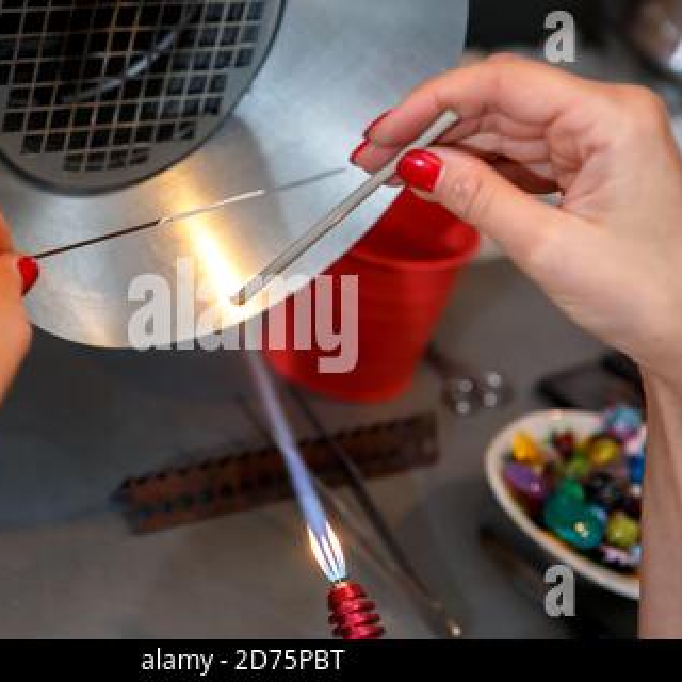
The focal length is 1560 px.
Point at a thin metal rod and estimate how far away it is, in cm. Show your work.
Location: (190, 214)
Edge pixels: (35, 256), (344, 169)
Span in pixels = √((344 - 35)² + (256 - 169)²) = 321 px
Physical span ≈ 15.0 cm
Distance = focal length · physical span / span in pixels = 1560 · 15.0 / 321 = 72.9 cm
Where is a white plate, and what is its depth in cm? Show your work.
Location: (521, 516)
Edge pixels: (521, 418), (610, 591)
Span in pixels = √((610 - 521)² + (591 - 418)²) = 195 px
Physical span ≈ 10.6 cm
Distance = focal length · physical span / span in pixels = 1560 · 10.6 / 195 = 84.8 cm
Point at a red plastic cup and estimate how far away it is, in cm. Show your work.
Location: (386, 301)
Edge pixels: (320, 393), (450, 214)
Span in pixels = √((450 - 320)² + (393 - 214)²) = 221 px
Physical span ≈ 12.5 cm
Distance = focal length · physical span / span in pixels = 1560 · 12.5 / 221 = 88.2 cm
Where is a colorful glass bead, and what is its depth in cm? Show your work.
Location: (574, 521)
Edge pixels: (548, 501), (599, 542)
Span in pixels = √((599 - 548)² + (542 - 501)²) = 65 px
Physical span ≈ 3.3 cm
Distance = focal length · physical span / span in pixels = 1560 · 3.3 / 65 = 79.2 cm
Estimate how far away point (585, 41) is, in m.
1.091
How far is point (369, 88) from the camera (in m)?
0.727
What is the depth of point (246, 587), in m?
0.776
